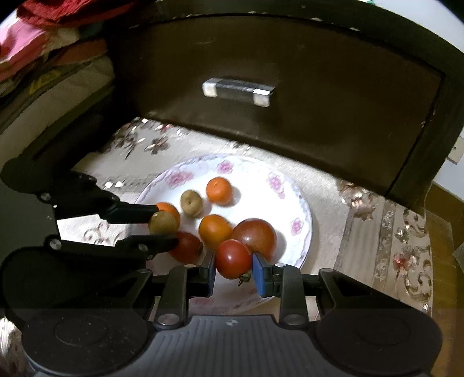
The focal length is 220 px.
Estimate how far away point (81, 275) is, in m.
0.09
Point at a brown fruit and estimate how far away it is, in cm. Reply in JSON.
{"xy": [162, 222], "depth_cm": 18.0}
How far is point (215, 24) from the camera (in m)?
0.18
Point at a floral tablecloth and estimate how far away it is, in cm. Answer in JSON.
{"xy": [400, 255], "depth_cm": 18.7}
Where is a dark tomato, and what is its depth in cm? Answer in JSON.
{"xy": [256, 236], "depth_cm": 17.2}
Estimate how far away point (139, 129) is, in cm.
35.6
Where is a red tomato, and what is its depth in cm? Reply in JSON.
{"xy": [187, 246], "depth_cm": 18.2}
